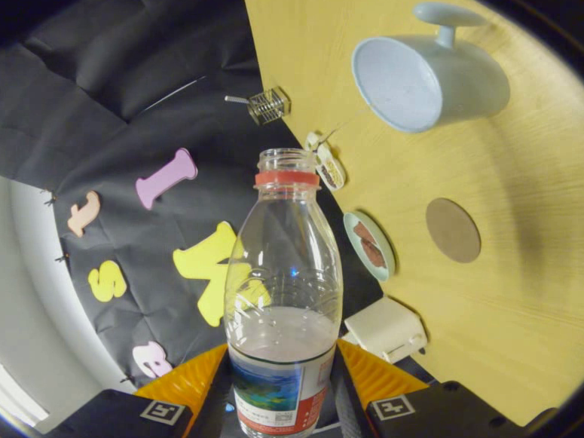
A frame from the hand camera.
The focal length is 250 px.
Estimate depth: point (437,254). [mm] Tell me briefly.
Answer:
Depth: 383 mm.
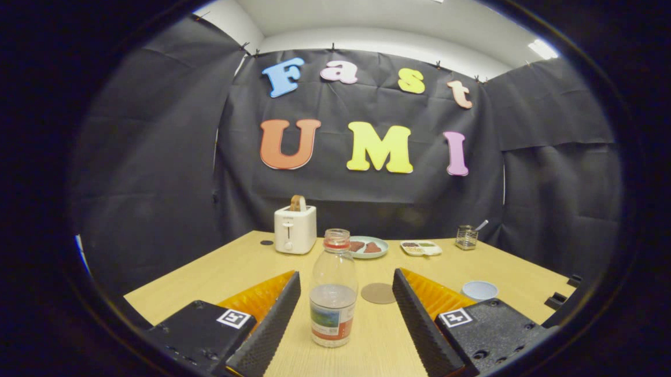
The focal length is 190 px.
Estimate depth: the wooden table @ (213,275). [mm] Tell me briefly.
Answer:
Depth: 377 mm.
